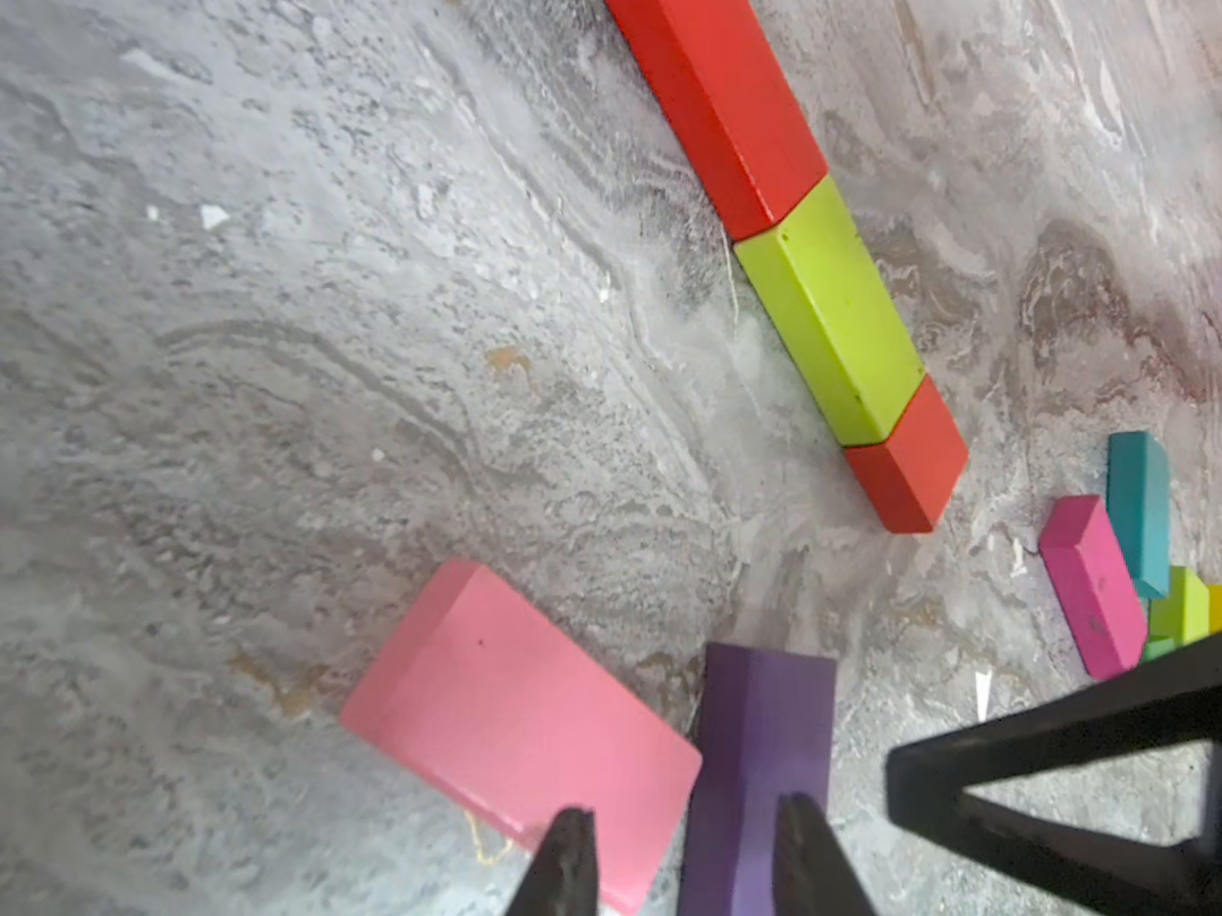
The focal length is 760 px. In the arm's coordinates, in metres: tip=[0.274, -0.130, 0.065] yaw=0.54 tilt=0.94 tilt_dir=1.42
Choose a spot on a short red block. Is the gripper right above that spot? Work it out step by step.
Short red block: pixel (908, 468)
Where the gripper would land: (537, 772)
Offset right in the picture ≈ 0.105 m
Offset up in the picture ≈ 0.053 m
Picture right, in the arm's axes = (cos(yaw), sin(yaw)) = (cos(0.54), sin(0.54)) = (0.858, 0.514)
Picture up, in the arm's axes = (-sin(yaw), cos(yaw)) = (-0.514, 0.858)
Move = offset right · picture right + offset up · picture up = 0.105 · (0.858, 0.514) + 0.053 · (-0.514, 0.858) = (0.063, 0.099) m
New position = tip + move = (0.274, -0.130) + (0.063, 0.099) = (0.337, -0.031) m
Distance to move = √(0.063² + 0.099²) = 0.117 m
Lined up (within 0.02 m)? 0.117 ≥ 0.02, so no
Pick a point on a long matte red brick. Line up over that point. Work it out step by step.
Long matte red brick: pixel (712, 79)
Where the gripper would land: (537, 772)
Offset right in the picture ≈ 0.036 m
Offset up in the picture ≈ 0.128 m
Picture right, in the arm's axes = (cos(yaw), sin(yaw)) = (cos(0.54), sin(0.54)) = (0.858, 0.514)
Picture up, in the arm's axes = (-sin(yaw), cos(yaw)) = (-0.514, 0.858)
Move = offset right · picture right + offset up · picture up = 0.036 · (0.858, 0.514) + 0.128 · (-0.514, 0.858) = (-0.035, 0.128) m
New position = tip + move = (0.274, -0.130) + (-0.035, 0.128) = (0.239, -0.002) m
Distance to move = √((-0.035)² + 0.128²) = 0.133 m
Lined up already (within 0.02 m)? 0.133 ≥ 0.02, so no
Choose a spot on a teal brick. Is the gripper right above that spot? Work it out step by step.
Teal brick: pixel (1138, 510)
Where the gripper would land: (537, 772)
Offset right in the picture ≈ 0.271 m
Offset up in the picture ≈ 0.050 m
Picture right, in the arm's axes = (cos(yaw), sin(yaw)) = (cos(0.54), sin(0.54)) = (0.858, 0.514)
Picture up, in the arm's axes = (-sin(yaw), cos(yaw)) = (-0.514, 0.858)
Move = offset right · picture right + offset up · picture up = 0.271 · (0.858, 0.514) + 0.050 · (-0.514, 0.858) = (0.207, 0.182) m
New position = tip + move = (0.274, -0.130) + (0.207, 0.182) = (0.481, 0.052) m
Distance to move = √(0.207² + 0.182²) = 0.276 m
Lined up (within 0.02 m)? 0.276 ≥ 0.02, so no
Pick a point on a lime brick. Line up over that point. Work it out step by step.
Lime brick: pixel (831, 314)
Where the gripper would land: (537, 772)
Offset right in the picture ≈ 0.075 m
Offset up in the picture ≈ 0.086 m
Picture right, in the arm's axes = (cos(yaw), sin(yaw)) = (cos(0.54), sin(0.54)) = (0.858, 0.514)
Picture up, in the arm's axes = (-sin(yaw), cos(yaw)) = (-0.514, 0.858)
Move = offset right · picture right + offset up · picture up = 0.075 · (0.858, 0.514) + 0.086 · (-0.514, 0.858) = (0.020, 0.112) m
New position = tip + move = (0.274, -0.130) + (0.020, 0.112) = (0.294, -0.018) m
Distance to move = √(0.020² + 0.112²) = 0.114 m
Lined up already (within 0.02 m)? 0.114 ≥ 0.02, so no
